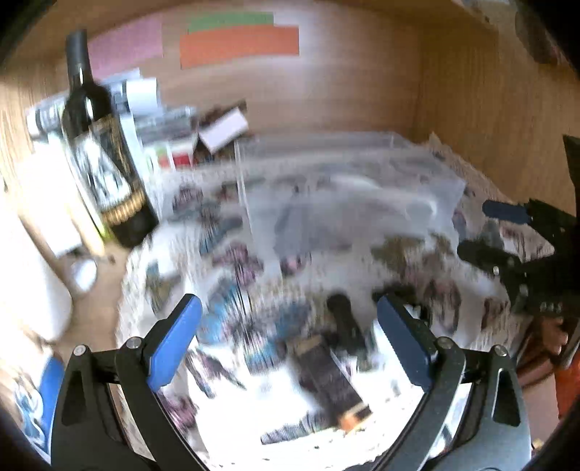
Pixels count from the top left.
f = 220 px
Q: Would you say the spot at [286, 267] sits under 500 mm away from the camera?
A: Yes.
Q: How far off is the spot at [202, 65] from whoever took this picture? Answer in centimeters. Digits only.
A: 27
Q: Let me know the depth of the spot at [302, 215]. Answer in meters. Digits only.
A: 0.18
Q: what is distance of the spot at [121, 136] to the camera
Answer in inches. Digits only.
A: 7
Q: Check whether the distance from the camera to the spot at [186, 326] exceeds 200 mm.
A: No.
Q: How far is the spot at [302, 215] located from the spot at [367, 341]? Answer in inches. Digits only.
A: 4
